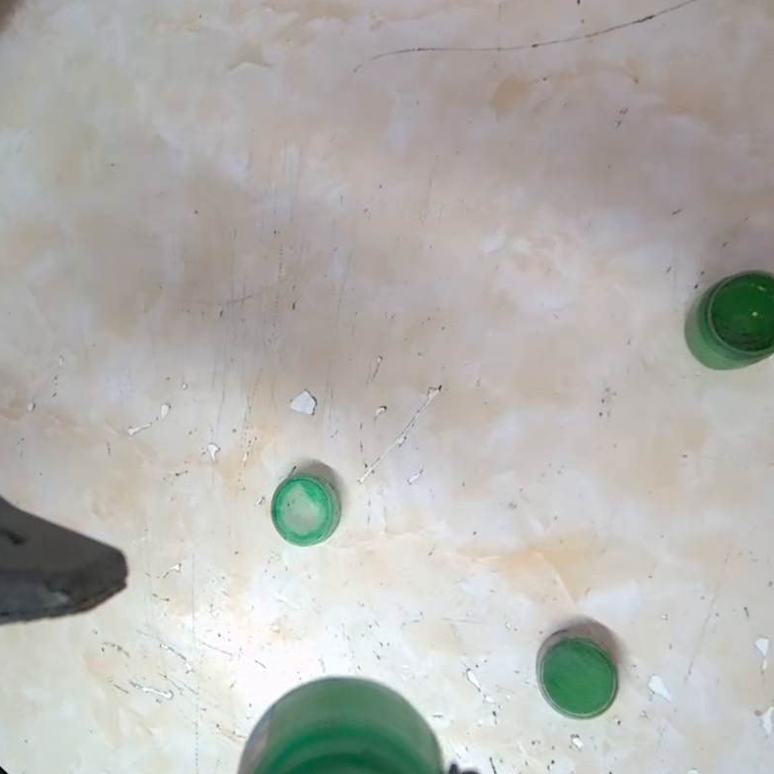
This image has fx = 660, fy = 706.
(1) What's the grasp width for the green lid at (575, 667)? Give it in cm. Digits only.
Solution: 3.2
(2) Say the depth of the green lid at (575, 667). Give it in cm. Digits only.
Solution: 28.1
